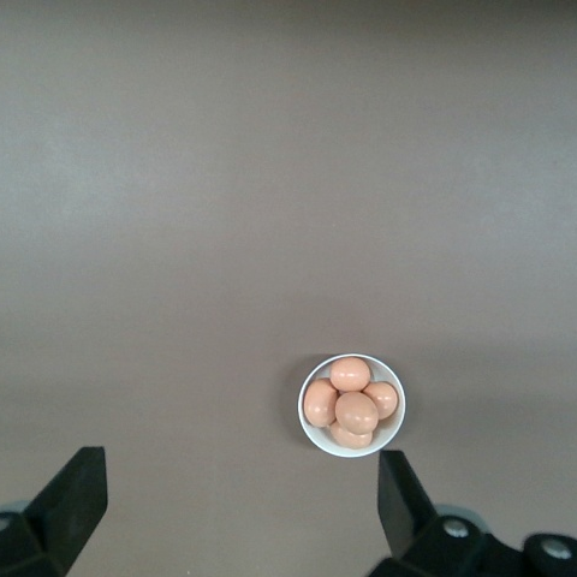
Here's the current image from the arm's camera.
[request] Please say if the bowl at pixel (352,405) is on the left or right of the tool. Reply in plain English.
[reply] The bowl at pixel (352,405) is positioned to the gripper's right.
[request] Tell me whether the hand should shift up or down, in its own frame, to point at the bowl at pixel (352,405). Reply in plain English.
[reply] In the gripper's own frame, pointing straight at the bowl at pixel (352,405) requires the gripper to move down.
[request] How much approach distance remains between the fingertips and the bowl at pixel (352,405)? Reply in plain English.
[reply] Depth-wise, along the approach, the bowl at pixel (352,405) lies in front of the fingers by 12.8 inches.
